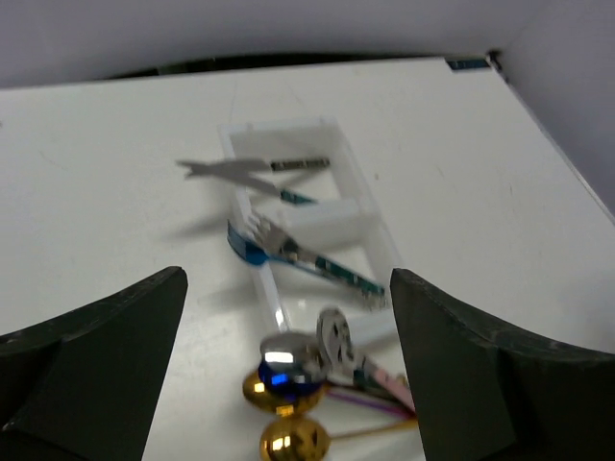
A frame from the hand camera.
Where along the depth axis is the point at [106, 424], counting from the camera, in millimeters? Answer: 92 millimeters
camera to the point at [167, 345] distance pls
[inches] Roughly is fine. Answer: 5 inches
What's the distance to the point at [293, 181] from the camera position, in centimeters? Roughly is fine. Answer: 49 centimeters
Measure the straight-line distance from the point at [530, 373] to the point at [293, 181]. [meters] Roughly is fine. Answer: 0.44 meters
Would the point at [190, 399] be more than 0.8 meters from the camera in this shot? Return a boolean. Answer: false
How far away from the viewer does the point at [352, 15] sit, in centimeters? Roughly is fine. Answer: 59 centimeters
